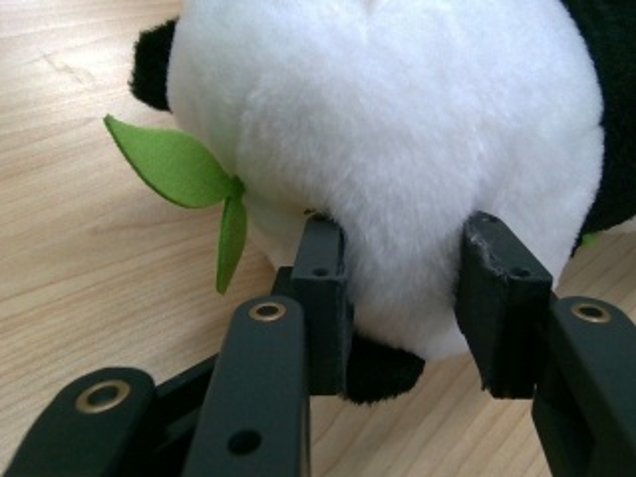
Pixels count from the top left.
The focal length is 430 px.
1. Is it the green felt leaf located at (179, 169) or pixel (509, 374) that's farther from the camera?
The green felt leaf located at (179, 169)
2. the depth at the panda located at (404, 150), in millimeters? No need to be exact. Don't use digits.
Ninety-nine millimetres
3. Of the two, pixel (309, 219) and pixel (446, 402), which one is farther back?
Pixel (446, 402)
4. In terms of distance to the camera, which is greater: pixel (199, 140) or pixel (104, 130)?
Pixel (104, 130)
